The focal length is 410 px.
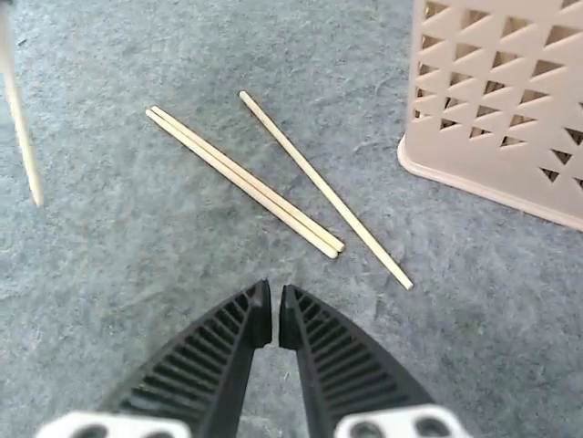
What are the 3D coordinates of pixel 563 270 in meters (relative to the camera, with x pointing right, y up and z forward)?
(0.140, -0.027, 0.220)

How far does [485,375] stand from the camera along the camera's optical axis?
0.203 metres

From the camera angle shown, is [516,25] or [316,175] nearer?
[516,25]

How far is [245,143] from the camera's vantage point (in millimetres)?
298

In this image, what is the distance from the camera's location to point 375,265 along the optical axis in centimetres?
23.8

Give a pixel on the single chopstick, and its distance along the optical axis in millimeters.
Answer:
(324, 190), 266 millimeters

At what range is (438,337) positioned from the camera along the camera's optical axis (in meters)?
0.214

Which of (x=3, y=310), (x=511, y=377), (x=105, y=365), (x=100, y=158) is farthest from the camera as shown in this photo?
(x=100, y=158)

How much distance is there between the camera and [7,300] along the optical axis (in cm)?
26.6

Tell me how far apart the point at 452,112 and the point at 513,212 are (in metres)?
0.075

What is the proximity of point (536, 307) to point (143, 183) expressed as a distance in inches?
10.18

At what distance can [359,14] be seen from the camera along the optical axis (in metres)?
0.348

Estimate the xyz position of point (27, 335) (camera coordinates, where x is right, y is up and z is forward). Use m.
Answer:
(-0.167, -0.071, 0.252)

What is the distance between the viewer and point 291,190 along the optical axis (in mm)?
272

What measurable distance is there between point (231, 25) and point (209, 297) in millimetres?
253

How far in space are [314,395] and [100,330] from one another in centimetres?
20.2

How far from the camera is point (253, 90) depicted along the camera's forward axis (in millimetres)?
324

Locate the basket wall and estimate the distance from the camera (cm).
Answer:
(492, 99), 18.9 cm

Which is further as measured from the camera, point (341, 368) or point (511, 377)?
point (511, 377)
